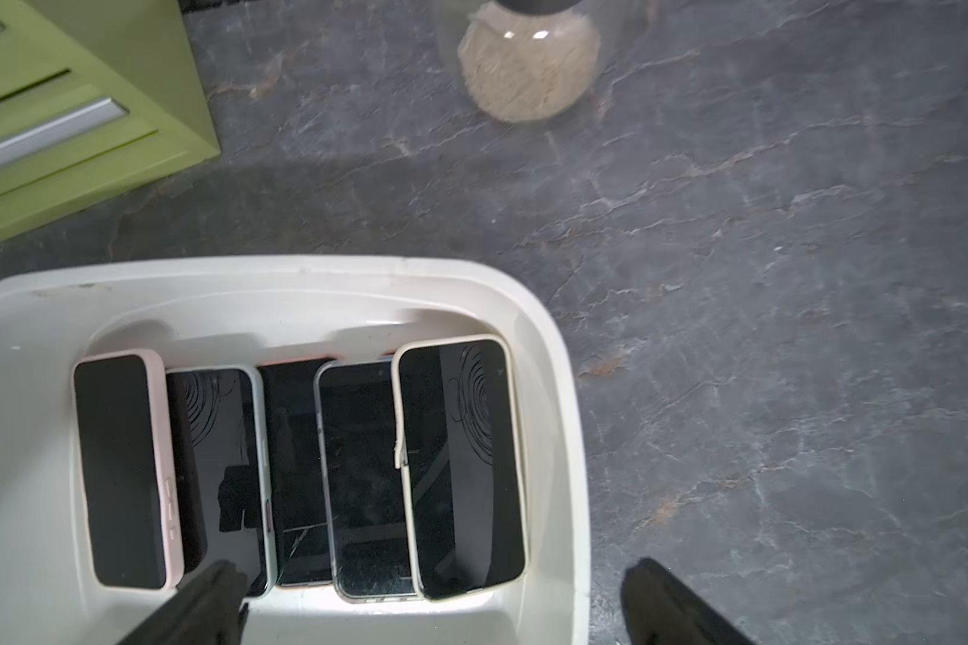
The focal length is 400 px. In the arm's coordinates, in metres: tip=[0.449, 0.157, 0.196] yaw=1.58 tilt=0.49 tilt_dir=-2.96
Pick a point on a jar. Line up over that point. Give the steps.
Jar: pixel (529, 66)
Going straight down, the gripper lands at: (459, 445)
Gap right in the picture ~ 0.036 m
Gap up in the picture ~ 0.191 m
Picture right, in the arm's axes = (cos(yaw), sin(yaw)) = (cos(1.58), sin(1.58)) = (-0.009, 1.000)
Picture up, in the arm's axes = (-sin(yaw), cos(yaw)) = (-1.000, -0.009)
Move = gap right * picture right + gap up * picture up = 0.036 * (-0.009, 1.000) + 0.191 * (-1.000, -0.009) = (-0.191, 0.034) m
New position = tip + move = (0.449, 0.157) + (-0.191, 0.034) = (0.258, 0.191) m
Length of the move = sqrt((-0.191)**2 + 0.034**2) = 0.194 m
Lined up before moving (within 0.02 m)? 0.194 >= 0.02, so no
